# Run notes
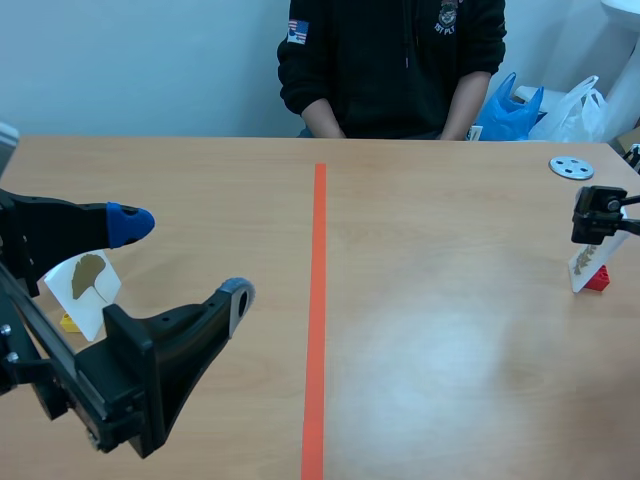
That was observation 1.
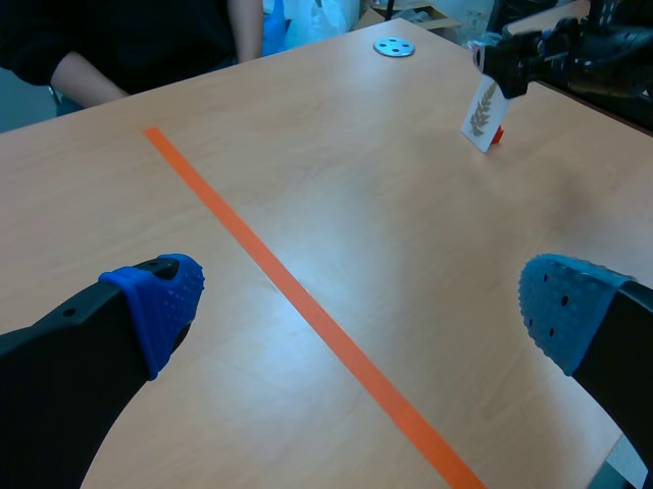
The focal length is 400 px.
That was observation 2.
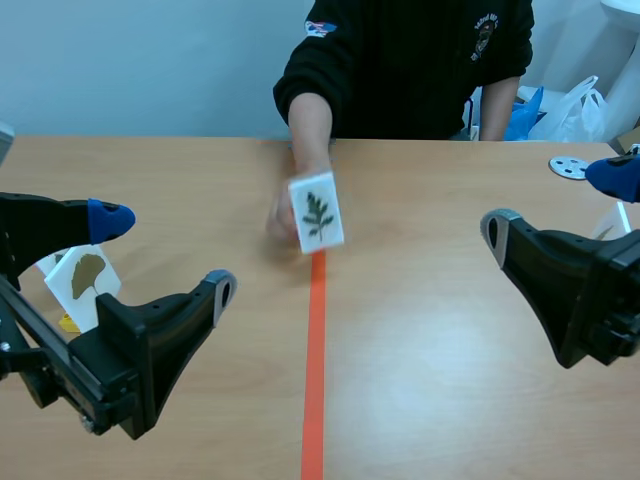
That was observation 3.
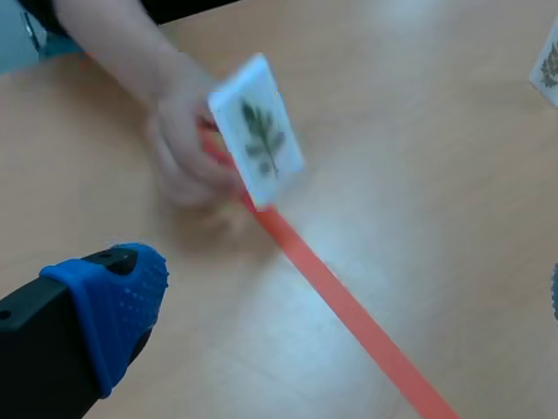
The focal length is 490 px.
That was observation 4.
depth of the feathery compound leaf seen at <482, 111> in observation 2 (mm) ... 536
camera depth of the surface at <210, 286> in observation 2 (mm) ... 383
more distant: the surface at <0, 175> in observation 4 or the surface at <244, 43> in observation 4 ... surface at <244, 43> in observation 4
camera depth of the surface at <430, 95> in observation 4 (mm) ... 535
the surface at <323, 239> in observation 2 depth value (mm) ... 429
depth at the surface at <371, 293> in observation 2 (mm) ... 388
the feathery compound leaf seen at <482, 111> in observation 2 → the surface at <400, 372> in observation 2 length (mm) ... 381
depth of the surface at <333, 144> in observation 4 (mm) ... 485
